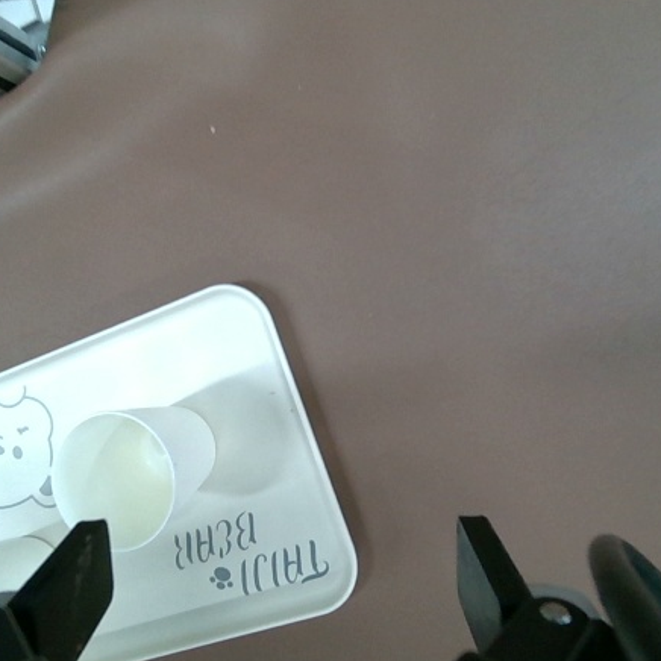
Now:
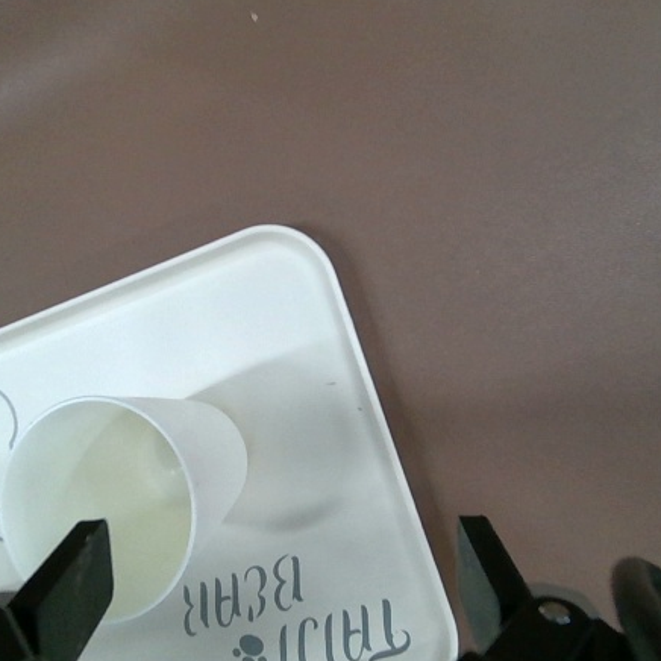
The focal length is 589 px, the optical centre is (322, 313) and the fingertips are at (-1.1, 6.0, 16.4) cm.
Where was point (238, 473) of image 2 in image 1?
[208, 456]
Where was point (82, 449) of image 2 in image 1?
[100, 446]
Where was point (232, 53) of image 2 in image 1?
[198, 157]
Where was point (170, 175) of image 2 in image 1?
[155, 245]
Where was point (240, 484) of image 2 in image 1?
[210, 464]
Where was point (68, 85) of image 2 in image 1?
[80, 179]
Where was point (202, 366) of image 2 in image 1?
[182, 382]
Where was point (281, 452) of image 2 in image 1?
[238, 441]
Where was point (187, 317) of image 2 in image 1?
[170, 348]
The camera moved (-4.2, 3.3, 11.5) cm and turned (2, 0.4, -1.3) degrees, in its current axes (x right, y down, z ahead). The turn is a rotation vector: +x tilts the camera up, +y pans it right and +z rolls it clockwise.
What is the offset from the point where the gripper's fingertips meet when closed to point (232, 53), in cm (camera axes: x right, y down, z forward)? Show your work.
Same point in image 1: (198, 157)
Lens distortion: small
Corrected for the turn = (198, 157) rotated by (-2, -0.4, 1.3) degrees = (198, 176)
Shift in y = 176 - 53 = 123 px
Pixels from centre = 176 - 313 = -137 px
Depth = (focal length · move down - pixels from centre · move ahead) / shift = (589 · 3.3 - (-137) · 11.5) / 123 = (1943.7 - (-1575.5)) / 123 = 3519.2 / 123 = 28.6 cm
Right of the camera = (x - centre x) · depth / focal length = (232 - 322) · 28.6 / 589 = -4.4 cm
Down from the camera = (y - centre y) · depth / focal length = (53 - 313) · 28.6 / 589 = -12.6 cm
Offset = (right, down, depth) - fingertips = (-4.4, -12.6, 28.6) - (-1.1, 6.0, 16.4) = (-3.3, -18.6, 12.2) cm
Is that point where the fingertips would close? no
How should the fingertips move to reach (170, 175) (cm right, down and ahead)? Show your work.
Same point in image 1: (155, 245)
Lens distortion: small
Corrected for the turn = (155, 245) rotated by (-2, -0.4, 1.3) degrees = (152, 262)
Shift in y = 262 - 175 = 87 px
Pixels from centre = 262 - 313 = -51 px
Depth = (focal length · move down - pixels from centre · move ahead) / shift = (589 · 3.3 - (-51) · 11.5) / 87 = (1943.7 - (-586.5)) / 87 = 2530.2 / 87 = 29.1 cm
Right of the camera = (x - centre x) · depth / focal length = (170 - 322) · 29.1 / 589 = -7.5 cm
Down from the camera = (y - centre y) · depth / focal length = (175 - 313) · 29.1 / 589 = -6.8 cm
Offset = (right, down, depth) - fingertips = (-7.5, -6.8, 29.1) - (-1.1, 6.0, 16.4) = (-6.4, -12.8, 12.7) cm
Is that point where the fingertips would close? no
